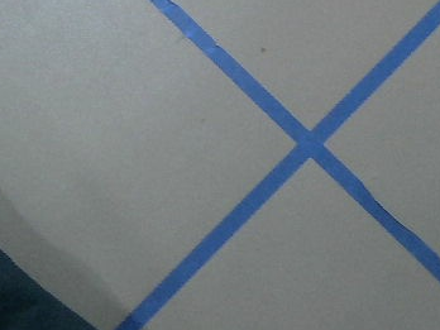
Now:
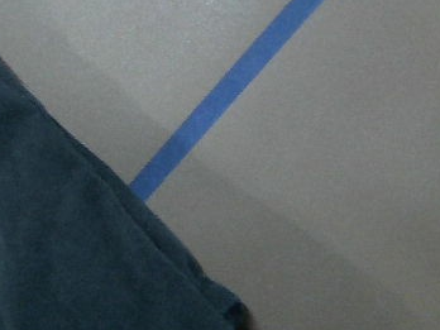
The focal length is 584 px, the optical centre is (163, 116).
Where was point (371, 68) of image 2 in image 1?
[269, 283]
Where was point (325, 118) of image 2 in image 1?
[236, 316]
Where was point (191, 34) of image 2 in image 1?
[144, 240]
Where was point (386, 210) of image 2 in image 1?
out of view
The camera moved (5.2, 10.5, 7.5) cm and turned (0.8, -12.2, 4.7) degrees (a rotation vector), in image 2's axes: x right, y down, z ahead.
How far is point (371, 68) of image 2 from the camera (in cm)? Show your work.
Same point in image 1: (269, 283)
Lens distortion: small
With the camera's turn undone = (269, 283) rotated by (-0.8, 12.2, -4.7) degrees = (421, 288)
Disparity in y = 288 − 68 = 220 px
Pixels from centre = 288 − 116 = 172 px
Depth = (focal length × move down − pixels from centre × move ahead) / disparity = (584 × 10.5 − 172 × 7.5) / 220 = (6132 − 1290) / 220 = 4842 / 220 = 22.0 cm
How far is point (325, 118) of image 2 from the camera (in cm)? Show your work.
Same point in image 1: (236, 316)
Lens distortion: small
With the camera's turn undone = (236, 316) rotated by (-0.8, 12.2, -4.7) degrees = (386, 324)
Disparity in y = 324 − 118 = 206 px
Pixels from centre = 324 − 116 = 208 px
Depth = (focal length × move down − pixels from centre × move ahead) / disparity = (584 × 10.5 − 208 × 7.5) / 206 = (6132 − 1560) / 206 = 4572 / 206 = 22.2 cm
